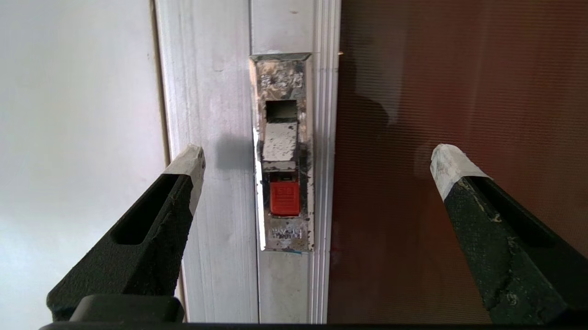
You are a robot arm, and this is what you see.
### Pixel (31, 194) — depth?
I'd say 379 millimeters.

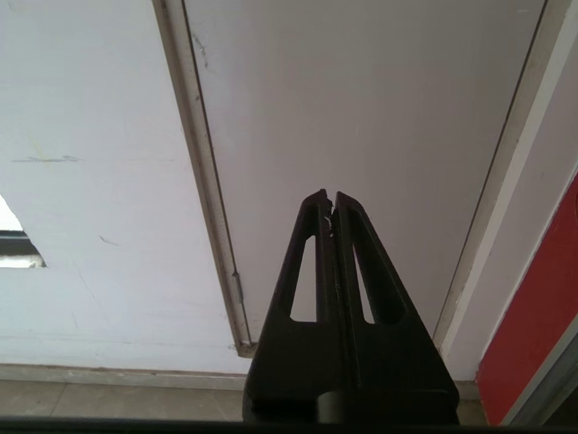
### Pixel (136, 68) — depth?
I'd say 588 millimeters.

